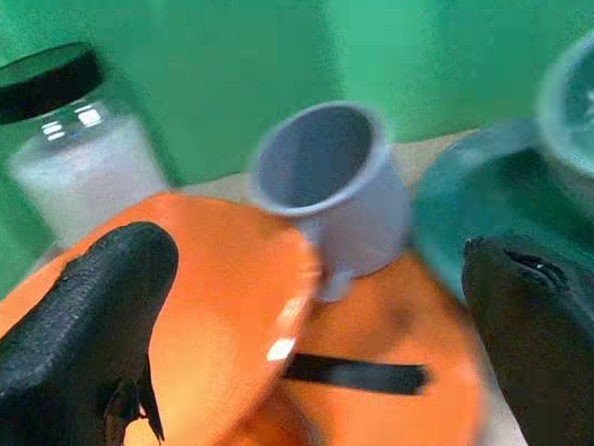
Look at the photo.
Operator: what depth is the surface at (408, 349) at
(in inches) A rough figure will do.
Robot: Depth: 9 in.
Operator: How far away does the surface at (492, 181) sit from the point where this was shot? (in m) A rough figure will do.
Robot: Roughly 0.30 m.
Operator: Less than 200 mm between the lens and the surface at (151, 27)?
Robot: No
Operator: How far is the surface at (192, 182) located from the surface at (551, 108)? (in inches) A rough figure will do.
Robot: Approximately 12 in.
